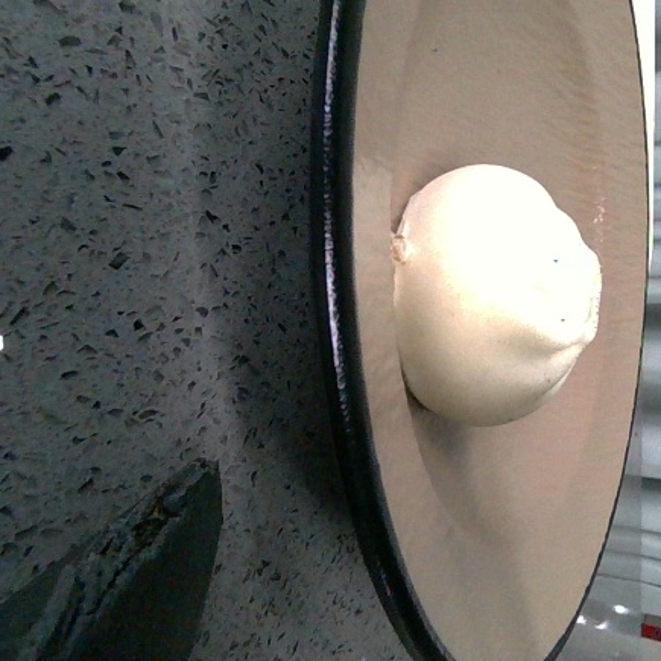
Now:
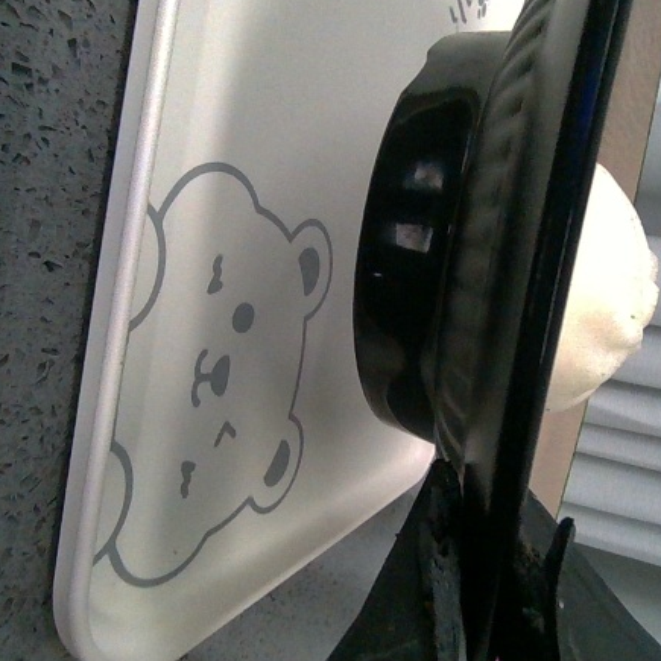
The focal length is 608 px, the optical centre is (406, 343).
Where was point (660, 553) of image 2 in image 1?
out of view
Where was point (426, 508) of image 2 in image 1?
on the gripper
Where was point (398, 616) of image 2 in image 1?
on the gripper
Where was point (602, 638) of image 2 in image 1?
on the gripper
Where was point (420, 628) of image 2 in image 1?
on the gripper
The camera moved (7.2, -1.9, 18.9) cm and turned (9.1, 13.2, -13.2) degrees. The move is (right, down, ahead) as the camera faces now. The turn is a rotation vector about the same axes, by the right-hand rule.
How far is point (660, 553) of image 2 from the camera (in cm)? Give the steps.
In image 1: out of view, so can't triangulate
Estimated depth ≈ 37.0 cm
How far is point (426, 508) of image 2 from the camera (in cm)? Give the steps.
In image 1: it moves with the camera, so can't triangulate
Estimated depth ≈ 8.3 cm
